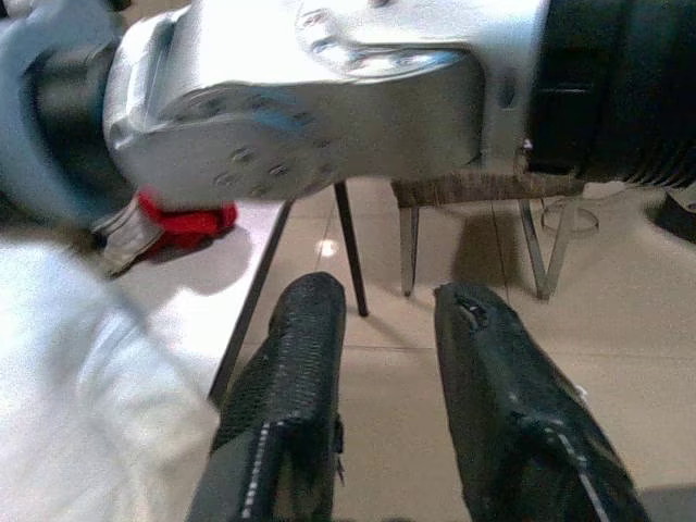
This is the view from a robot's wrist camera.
| extra depth of the spot at column 188, row 431 over the spot at column 163, row 97 | 126 mm. |
| nearer to lens (the spot at column 681, row 125 / the spot at column 296, row 368) | The spot at column 296, row 368. |
| lens-to-spot at column 277, row 135 distance | 116 mm. |
